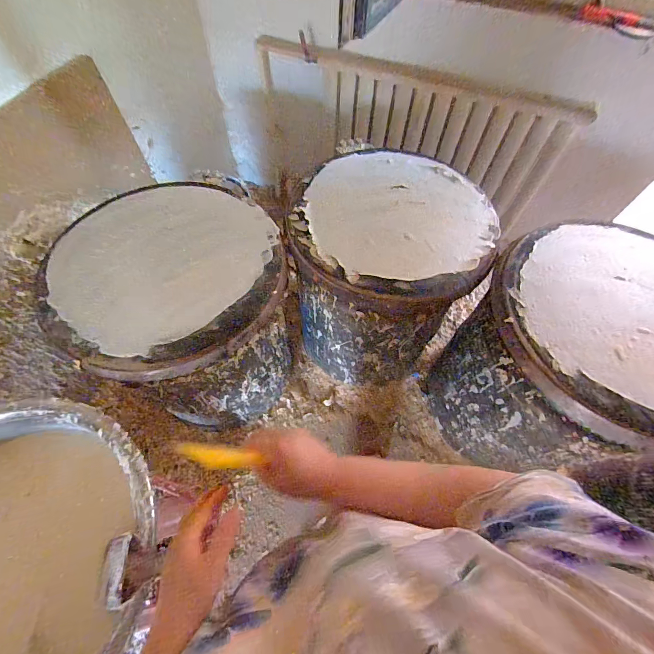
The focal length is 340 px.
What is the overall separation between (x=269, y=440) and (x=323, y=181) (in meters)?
0.819

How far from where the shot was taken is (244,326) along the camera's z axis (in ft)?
2.646

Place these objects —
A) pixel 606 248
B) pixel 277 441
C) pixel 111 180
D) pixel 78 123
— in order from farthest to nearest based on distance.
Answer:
pixel 111 180
pixel 78 123
pixel 606 248
pixel 277 441

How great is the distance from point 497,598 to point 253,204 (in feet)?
3.120

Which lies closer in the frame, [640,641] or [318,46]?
[640,641]

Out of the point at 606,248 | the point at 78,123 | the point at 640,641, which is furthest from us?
the point at 78,123

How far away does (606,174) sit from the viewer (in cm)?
134.1

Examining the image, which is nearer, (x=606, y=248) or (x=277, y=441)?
(x=277, y=441)

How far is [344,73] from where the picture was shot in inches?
50.60

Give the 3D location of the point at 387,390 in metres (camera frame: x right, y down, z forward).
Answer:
(0.255, 0.267, 1.421)

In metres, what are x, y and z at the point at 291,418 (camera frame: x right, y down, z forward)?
(-0.143, 0.371, 1.366)

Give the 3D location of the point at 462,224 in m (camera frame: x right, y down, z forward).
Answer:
(0.370, -0.280, 0.919)

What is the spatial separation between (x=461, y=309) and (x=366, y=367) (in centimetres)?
66.8

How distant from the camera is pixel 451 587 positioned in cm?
20.5

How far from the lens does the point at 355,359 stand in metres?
1.207

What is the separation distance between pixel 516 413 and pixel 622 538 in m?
0.758

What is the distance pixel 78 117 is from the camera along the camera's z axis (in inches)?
40.13

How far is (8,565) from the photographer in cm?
74.6

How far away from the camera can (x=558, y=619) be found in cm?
16.6

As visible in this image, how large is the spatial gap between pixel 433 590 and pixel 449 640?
0.111 ft

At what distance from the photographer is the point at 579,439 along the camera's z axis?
2.594ft

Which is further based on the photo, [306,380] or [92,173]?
[306,380]

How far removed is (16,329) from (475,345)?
137.9 centimetres
